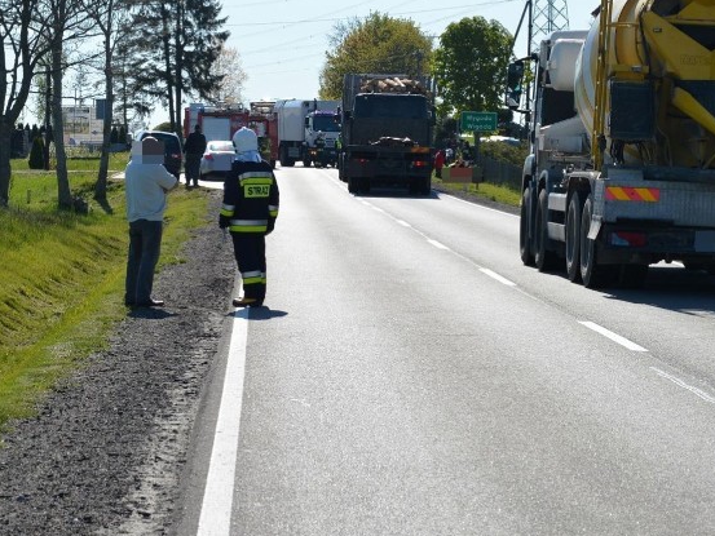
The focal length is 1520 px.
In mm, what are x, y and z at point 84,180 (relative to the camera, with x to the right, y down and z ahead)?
(-10985, -3539, 61012)

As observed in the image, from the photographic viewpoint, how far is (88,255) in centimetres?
2521

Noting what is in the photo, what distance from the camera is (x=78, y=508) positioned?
289 inches

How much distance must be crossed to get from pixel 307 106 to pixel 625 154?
60.0 metres

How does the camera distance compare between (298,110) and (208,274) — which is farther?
(298,110)

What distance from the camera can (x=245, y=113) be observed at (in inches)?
2810

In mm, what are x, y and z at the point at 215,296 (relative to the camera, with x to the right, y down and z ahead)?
(-1689, 338, 18041)

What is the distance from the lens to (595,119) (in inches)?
766

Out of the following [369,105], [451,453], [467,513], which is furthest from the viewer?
[369,105]

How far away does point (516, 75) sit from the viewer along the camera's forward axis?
24.3 metres

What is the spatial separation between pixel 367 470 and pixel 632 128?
10.7 meters

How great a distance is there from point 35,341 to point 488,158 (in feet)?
183

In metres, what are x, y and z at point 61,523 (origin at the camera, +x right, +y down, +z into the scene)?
(-1.37, 1.18, 7.04)

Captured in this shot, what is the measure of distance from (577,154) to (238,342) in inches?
366

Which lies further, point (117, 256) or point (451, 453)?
point (117, 256)

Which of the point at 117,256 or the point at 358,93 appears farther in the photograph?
the point at 358,93

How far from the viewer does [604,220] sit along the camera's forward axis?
17.8 meters

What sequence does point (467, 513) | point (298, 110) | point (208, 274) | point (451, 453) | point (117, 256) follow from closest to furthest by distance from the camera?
1. point (467, 513)
2. point (451, 453)
3. point (208, 274)
4. point (117, 256)
5. point (298, 110)

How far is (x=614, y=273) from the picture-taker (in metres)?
19.1

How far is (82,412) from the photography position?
1014 centimetres

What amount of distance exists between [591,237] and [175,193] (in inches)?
1281

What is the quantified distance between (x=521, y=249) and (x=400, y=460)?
15.5 meters

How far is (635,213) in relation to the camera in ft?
58.3
